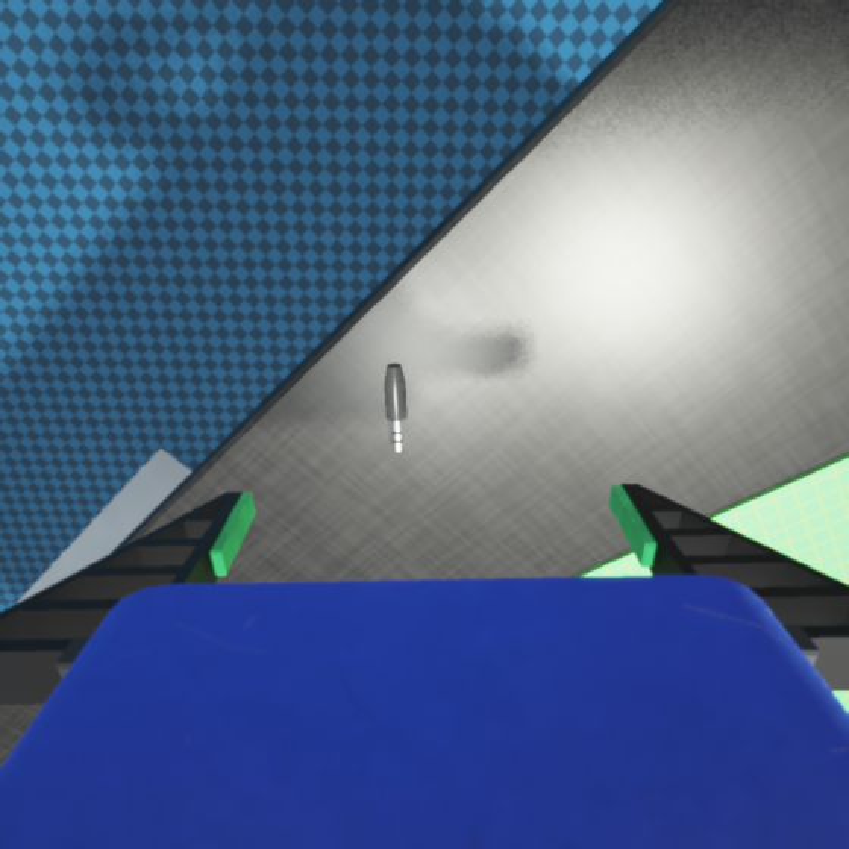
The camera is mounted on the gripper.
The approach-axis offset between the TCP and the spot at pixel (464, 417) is 7.0 cm.
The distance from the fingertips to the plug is 6.3 cm.
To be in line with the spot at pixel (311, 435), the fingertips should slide 4.5 cm to the left.
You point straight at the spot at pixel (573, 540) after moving 6.2 cm to the right and 6.8 cm down.
